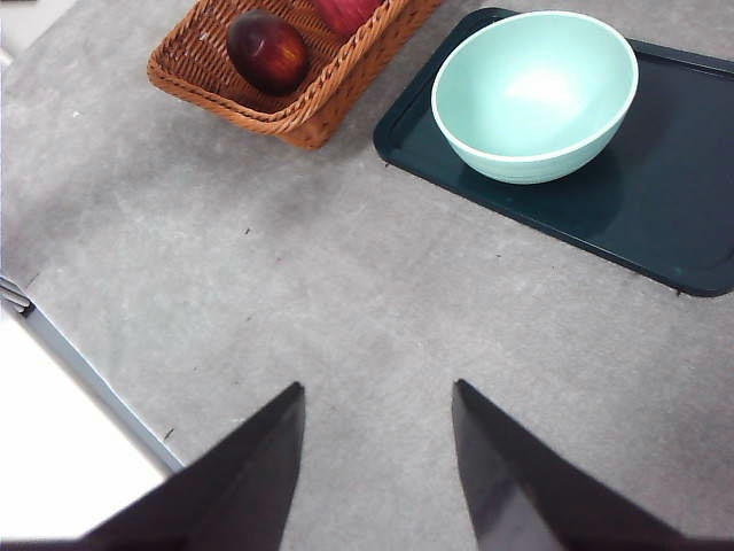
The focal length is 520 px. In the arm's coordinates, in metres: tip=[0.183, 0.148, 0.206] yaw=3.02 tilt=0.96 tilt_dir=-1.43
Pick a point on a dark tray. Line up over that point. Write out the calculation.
Dark tray: at (648, 207)
Going straight down, the gripper lands at: (493, 505)
Gap right in the image ≈ 0.112 m
Gap up in the image ≈ 0.163 m
Image right, in the arm's axes = (cos(yaw), sin(yaw)) = (cos(3.02), sin(3.02)) = (-0.993, 0.121)
Image up, in the arm's axes = (-sin(yaw), cos(yaw)) = (-0.121, -0.993)
Move = gap right * image right + gap up * image up = 0.112 * (-0.993, 0.121) + 0.163 * (-0.121, -0.993) = (-0.131, -0.148) m
Goal = tip + move = (0.183, 0.148) + (-0.131, -0.148) = (0.052, 0.000) m
Length of the move = sqrt((-0.131)^2 + (-0.148)^2) = 0.198 m
Already lined up (within 0.02 m)? 0.198 >= 0.02, so no
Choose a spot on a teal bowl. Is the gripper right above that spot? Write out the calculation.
Teal bowl: at (531, 96)
Going straight down, the gripper lands at: (493, 505)
Gap right in the image ≈ 0.059 m
Gap up in the image ≈ 0.263 m
Image right, in the arm's axes = (cos(yaw), sin(yaw)) = (cos(3.02), sin(3.02)) = (-0.993, 0.121)
Image up, in the arm's axes = (-sin(yaw), cos(yaw)) = (-0.121, -0.993)
Move = gap right * image right + gap up * image up = 0.059 * (-0.993, 0.121) + 0.263 * (-0.121, -0.993) = (-0.090, -0.254) m
Goal = tip + move = (0.183, 0.148) + (-0.090, -0.254) = (0.093, -0.106) m
Length of the move = sqrt((-0.090)^2 + (-0.254)^2) = 0.269 m
Lined up (within 0.02 m)? 0.269 >= 0.02, so no
